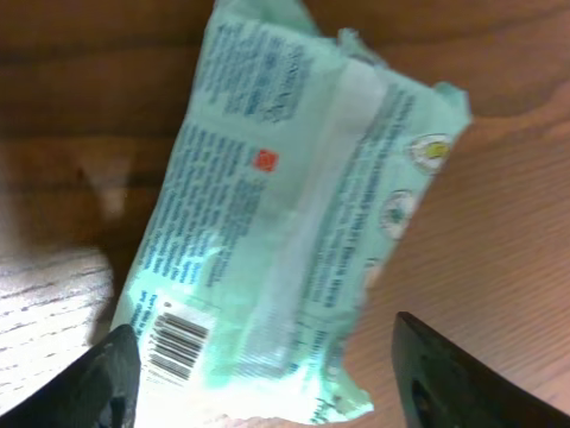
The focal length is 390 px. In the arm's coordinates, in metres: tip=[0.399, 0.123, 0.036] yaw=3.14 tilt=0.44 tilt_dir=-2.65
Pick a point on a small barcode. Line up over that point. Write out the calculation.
Small barcode: at (179, 337)
Where the gripper would land: (246, 340)
Offset right in the image ≈ -0.016 m
Offset up in the image ≈ 0.000 m
Image right, in the arm's axes = (cos(yaw), sin(yaw)) = (cos(3.14), sin(3.14)) = (-1.000, 0.002)
Image up, in the arm's axes = (-sin(yaw), cos(yaw)) = (-0.002, -1.000)
Move = offset right × image right + offset up × image up = -0.016 × (-1.000, 0.002) + 0.000 × (-0.002, -1.000) = (0.016, 0.000) m
Target = tip + move = (0.399, 0.123) + (0.016, 0.000) = (0.415, 0.123) m
Length of the move = √(0.016² + 0.000²) = 0.016 m
Already lined up (within 0.02 m)? 0.016 < 0.02, so yes
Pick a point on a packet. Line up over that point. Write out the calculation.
Packet: at (316, 136)
Where the gripper would land: (246, 340)
Offset right in the image ≈ 0.018 m
Offset up in the image ≈ 0.052 m
Image right, in the arm's axes = (cos(yaw), sin(yaw)) = (cos(3.14), sin(3.14)) = (-1.000, 0.002)
Image up, in the arm's axes = (-sin(yaw), cos(yaw)) = (-0.002, -1.000)
Move = offset right × image right + offset up × image up = 0.018 × (-1.000, 0.002) + 0.052 × (-0.002, -1.000) = (-0.018, -0.052) m
Target = tip + move = (0.399, 0.123) + (-0.018, -0.052) = (0.381, 0.071) m
Length of the move = √((-0.018)² + (-0.052)²) = 0.055 m
Already lined up (within 0.02 m)? 0.055 ≥ 0.02, so no
